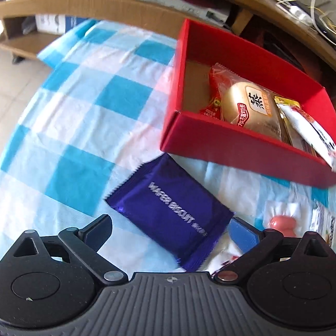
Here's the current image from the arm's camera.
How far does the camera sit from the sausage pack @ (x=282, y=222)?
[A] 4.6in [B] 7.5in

[B]

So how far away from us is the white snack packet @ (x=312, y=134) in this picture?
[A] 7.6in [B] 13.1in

[A]

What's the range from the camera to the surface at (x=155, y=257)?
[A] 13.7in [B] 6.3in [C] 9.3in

[B]

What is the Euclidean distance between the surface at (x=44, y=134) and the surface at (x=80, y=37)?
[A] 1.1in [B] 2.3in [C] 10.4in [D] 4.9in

[C]

